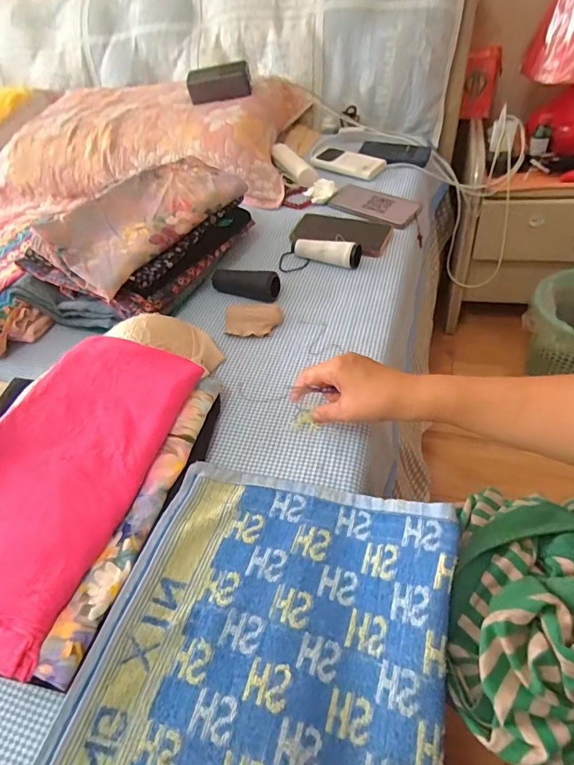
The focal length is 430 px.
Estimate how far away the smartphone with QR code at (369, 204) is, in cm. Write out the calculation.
Edge pixels: (336, 192), (416, 217)
Physical size ≈ 15.4 cm
Size in the image = √((416 − 336)² + (217 − 192)²) = 84 px
Distance from the camera = focal length × physical size / size in the image = 430 × 15.4 / 84 = 78.8 cm
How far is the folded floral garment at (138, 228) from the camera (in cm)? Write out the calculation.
Edge pixels: (32, 246), (246, 186)
Physical size ≈ 34.1 cm
Size in the image = √((246 − 32)² + (246 − 186)²) = 222 px
Distance from the camera = focal length × physical size / size in the image = 430 × 34.1 / 222 = 66.0 cm
